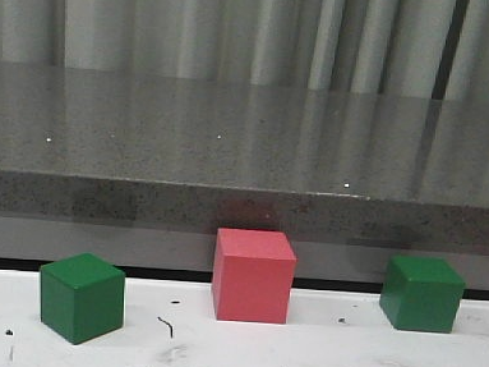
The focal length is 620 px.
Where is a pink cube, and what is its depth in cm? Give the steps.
Position in the image: (254, 264)
Opposite edges: (250, 320), (257, 231)
Size in pixels = sqrt((257 - 250)^2 + (320 - 231)^2) = 89 px
Actual size: about 7.9 cm
Depth = focal length * actual size / size in pixels = 620 * 7.9 / 89 = 55.0 cm
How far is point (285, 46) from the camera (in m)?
1.101
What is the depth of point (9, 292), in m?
0.540
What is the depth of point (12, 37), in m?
1.066
